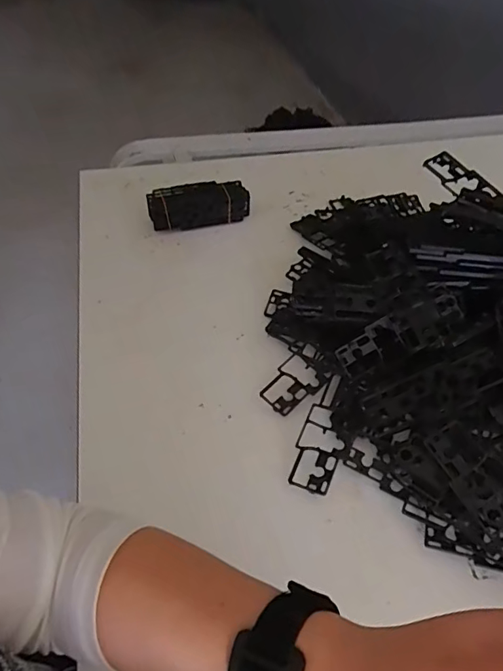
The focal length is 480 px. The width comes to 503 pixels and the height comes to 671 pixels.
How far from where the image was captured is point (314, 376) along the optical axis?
47.9cm

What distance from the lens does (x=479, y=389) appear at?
412 millimetres

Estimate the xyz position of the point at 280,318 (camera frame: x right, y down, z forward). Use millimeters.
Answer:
(32, -18, 530)

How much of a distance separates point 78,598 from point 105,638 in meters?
0.026

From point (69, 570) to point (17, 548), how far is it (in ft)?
0.119

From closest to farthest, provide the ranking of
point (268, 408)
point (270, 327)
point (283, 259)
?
1. point (268, 408)
2. point (270, 327)
3. point (283, 259)

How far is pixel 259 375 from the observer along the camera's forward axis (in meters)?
0.478

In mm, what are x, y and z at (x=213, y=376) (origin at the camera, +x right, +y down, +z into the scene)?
(-38, 41, 486)

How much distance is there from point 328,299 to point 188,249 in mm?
220

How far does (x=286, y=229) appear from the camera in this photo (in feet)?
2.135

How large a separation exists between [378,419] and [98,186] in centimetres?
58.1

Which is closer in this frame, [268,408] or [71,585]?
[71,585]

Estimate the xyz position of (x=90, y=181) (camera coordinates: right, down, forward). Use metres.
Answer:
(-0.254, -0.243, 0.767)

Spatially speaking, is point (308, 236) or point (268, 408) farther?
point (308, 236)

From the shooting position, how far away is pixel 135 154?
86.2 centimetres

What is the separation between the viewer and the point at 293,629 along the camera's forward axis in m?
0.222

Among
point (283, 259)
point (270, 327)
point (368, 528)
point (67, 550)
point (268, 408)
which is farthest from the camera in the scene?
point (283, 259)

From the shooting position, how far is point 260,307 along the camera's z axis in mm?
551

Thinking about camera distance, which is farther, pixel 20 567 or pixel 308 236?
pixel 308 236

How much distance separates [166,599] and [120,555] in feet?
0.134

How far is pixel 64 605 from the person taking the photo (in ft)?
0.894

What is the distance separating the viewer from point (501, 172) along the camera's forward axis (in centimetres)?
76.1

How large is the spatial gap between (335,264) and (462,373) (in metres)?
0.218
